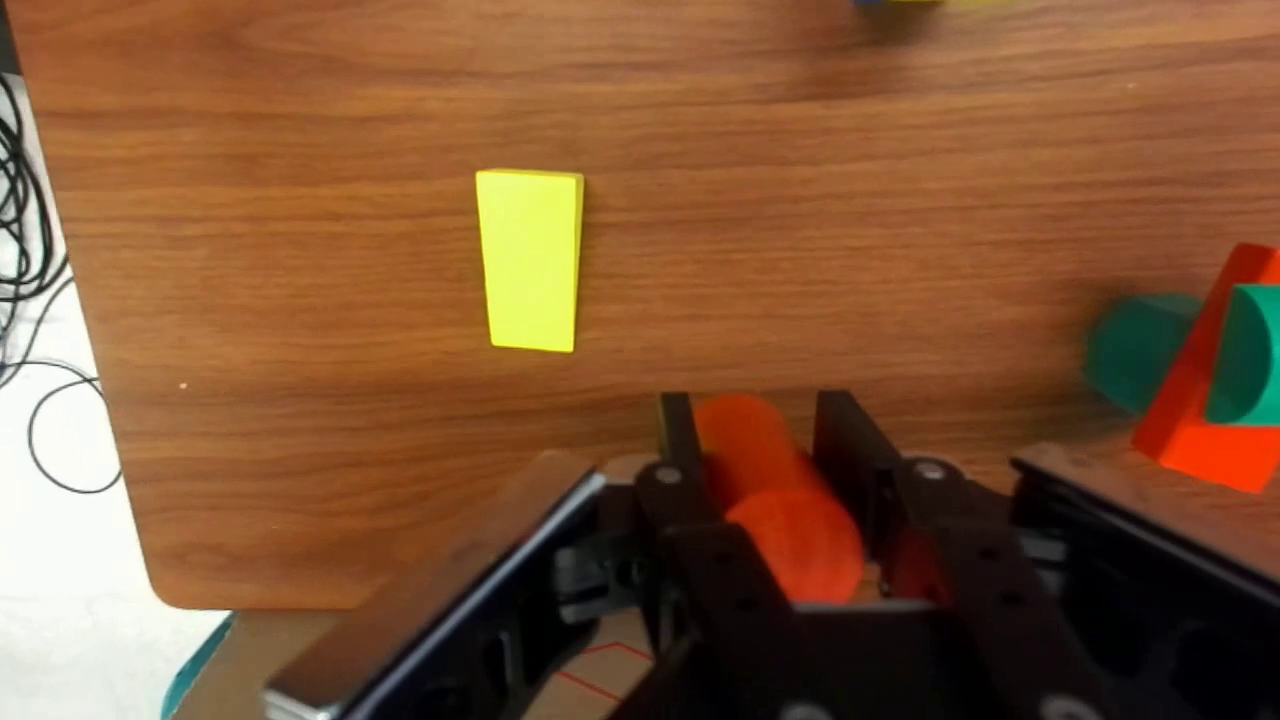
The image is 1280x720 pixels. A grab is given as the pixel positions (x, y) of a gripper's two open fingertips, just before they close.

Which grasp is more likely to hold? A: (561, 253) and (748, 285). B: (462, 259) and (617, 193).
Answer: B

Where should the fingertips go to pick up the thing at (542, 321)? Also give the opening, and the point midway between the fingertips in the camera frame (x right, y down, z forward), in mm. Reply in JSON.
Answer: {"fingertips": [[462, 255], [614, 269]], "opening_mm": 52, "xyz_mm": [-35, -34, 249]}

